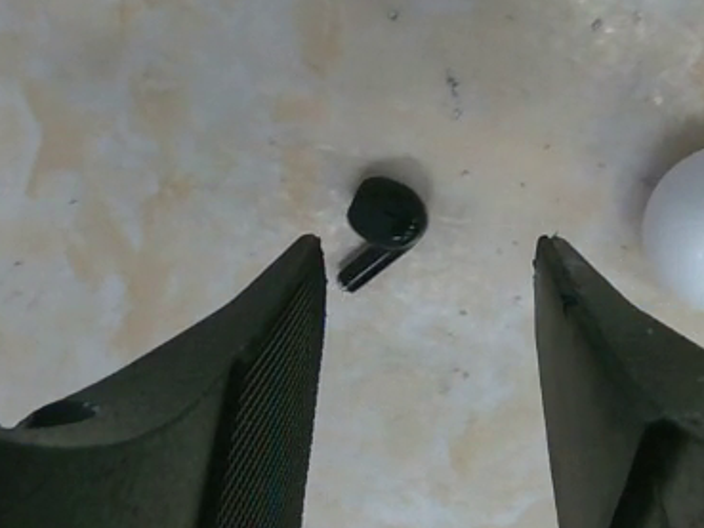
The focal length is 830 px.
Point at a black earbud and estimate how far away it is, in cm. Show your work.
Location: (386, 204)
Opposite edges: (379, 272), (393, 180)
Apparent size = √((393 - 379)² + (272 - 180)²) = 93 px
Physical size ≈ 2.2 cm
Distance = focal length × physical size / apparent size = 830 × 2.2 / 93 = 19.6 cm
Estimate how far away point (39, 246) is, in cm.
19.7
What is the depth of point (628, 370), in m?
0.088
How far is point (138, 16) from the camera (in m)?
0.177
